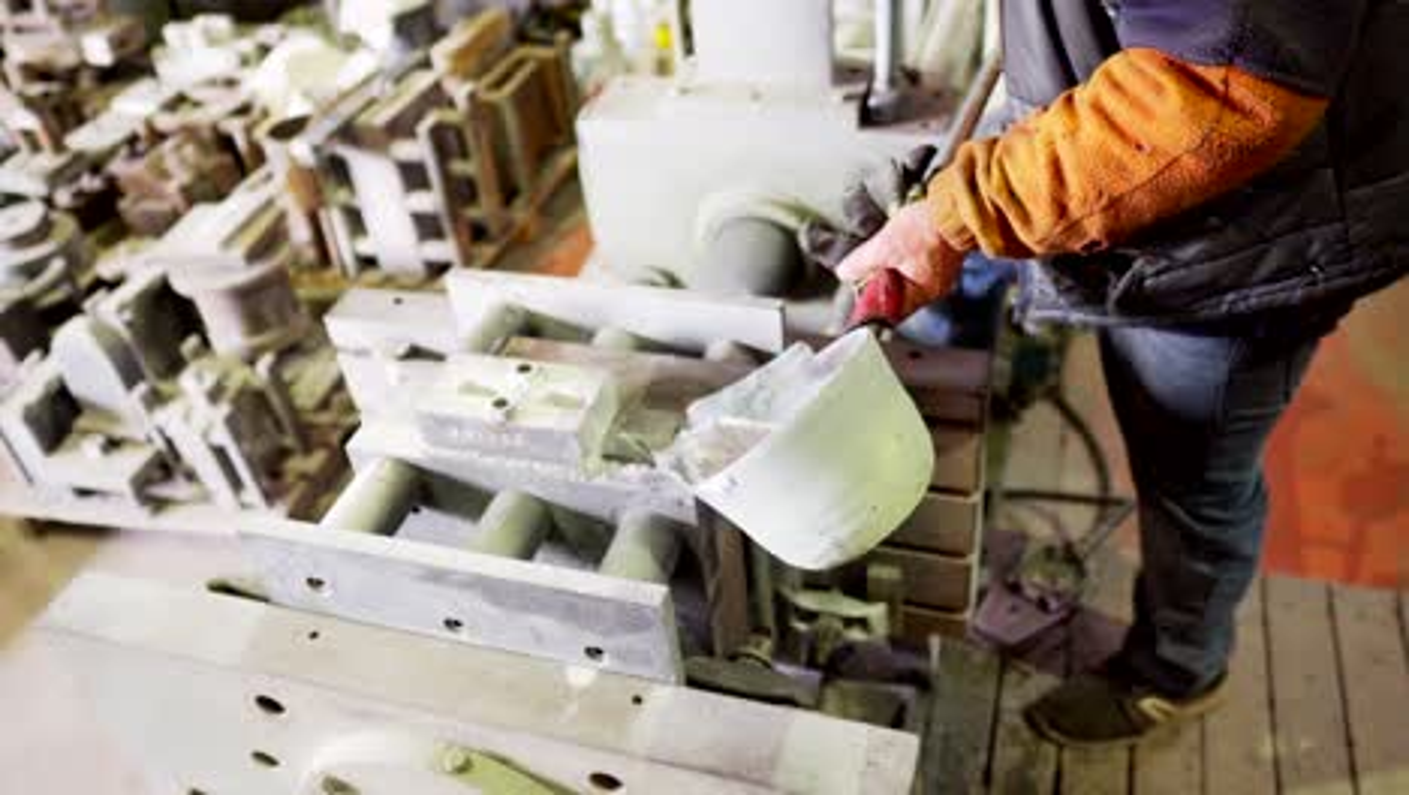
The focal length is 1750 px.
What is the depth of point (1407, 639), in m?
2.831
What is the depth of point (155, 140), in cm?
336.9
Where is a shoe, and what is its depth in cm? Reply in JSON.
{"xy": [1112, 712], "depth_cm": 269.7}
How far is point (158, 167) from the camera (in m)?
3.245
